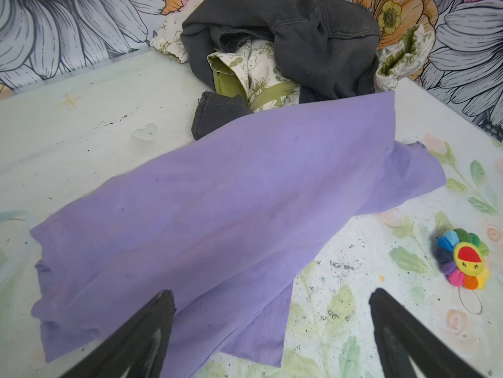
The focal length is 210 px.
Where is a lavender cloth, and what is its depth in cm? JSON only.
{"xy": [214, 222], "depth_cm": 22.2}
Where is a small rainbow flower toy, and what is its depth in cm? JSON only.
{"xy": [466, 271], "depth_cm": 27.1}
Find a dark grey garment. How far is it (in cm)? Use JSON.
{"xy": [221, 109], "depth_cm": 28.5}
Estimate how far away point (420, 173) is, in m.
0.327
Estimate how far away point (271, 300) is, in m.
0.230
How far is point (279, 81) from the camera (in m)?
0.295
